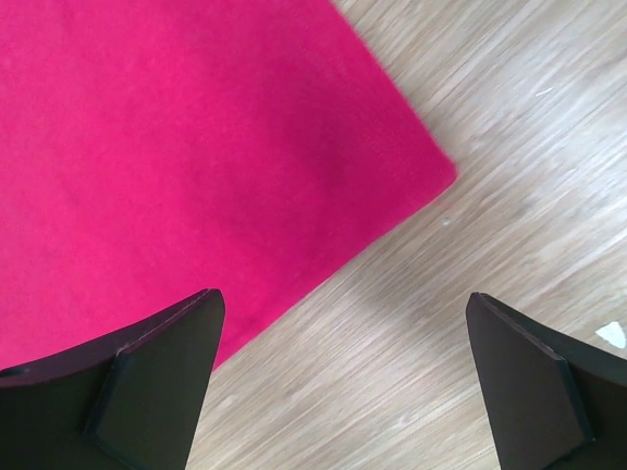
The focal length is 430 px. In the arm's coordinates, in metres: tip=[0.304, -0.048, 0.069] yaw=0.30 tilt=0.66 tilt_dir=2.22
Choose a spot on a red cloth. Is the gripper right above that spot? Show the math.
Red cloth: at (219, 139)
Where the gripper would land: (375, 260)
Gap right in the picture ≈ -0.076 m
Gap up in the picture ≈ 0.055 m
Picture right, in the arm's axes = (cos(yaw), sin(yaw)) = (cos(0.30), sin(0.30)) = (0.955, 0.296)
Picture up, in the arm's axes = (-sin(yaw), cos(yaw)) = (-0.296, 0.955)
Move = gap right × picture right + gap up × picture up = -0.076 × (0.955, 0.296) + 0.055 × (-0.296, 0.955) = (-0.089, 0.030) m
Target = tip + move = (0.304, -0.048) + (-0.089, 0.030) = (0.215, -0.018) m
Length of the move = √((-0.089)² + 0.030²) = 0.094 m
Lined up (within 0.02 m)? 0.094 ≥ 0.02, so no
